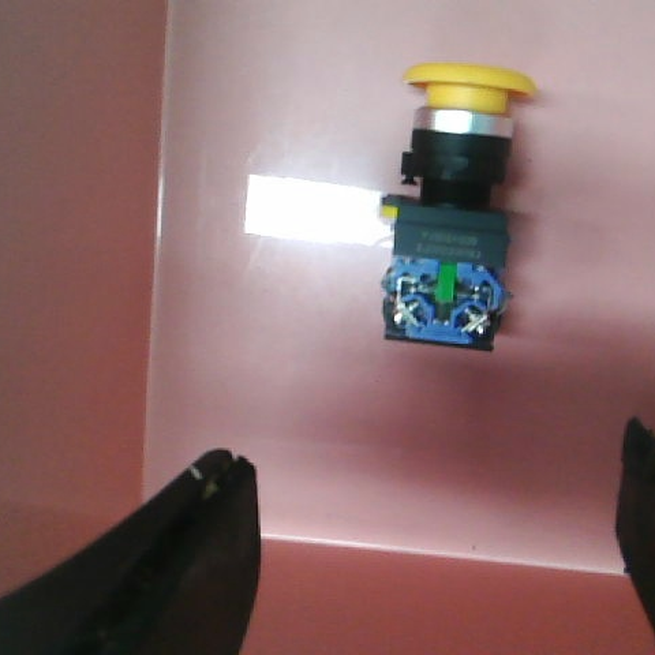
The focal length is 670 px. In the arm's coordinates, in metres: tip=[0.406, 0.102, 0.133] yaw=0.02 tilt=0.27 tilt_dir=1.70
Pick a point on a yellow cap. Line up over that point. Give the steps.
Yellow cap: at (471, 88)
Going straight down, the gripper lands at: (444, 376)
Error right in the picture ≈ 0.010 m
Error up in the picture ≈ 0.086 m
Picture right, in the arm's axes = (cos(yaw), sin(yaw)) = (cos(0.02), sin(0.02)) = (1.000, 0.020)
Picture up, in the arm's axes = (-sin(yaw), cos(yaw)) = (-0.020, 1.000)
Move = error right × picture right + error up × picture up = 0.010 × (1.000, 0.020) + 0.086 × (-0.020, 1.000) = (0.008, 0.086) m
Goal = tip + move = (0.406, 0.102) + (0.008, 0.086) = (0.414, 0.188) m
Distance to move = √(0.008² + 0.086²) = 0.086 m
Lined up already (within 0.02 m)? 0.086 ≥ 0.02, so no
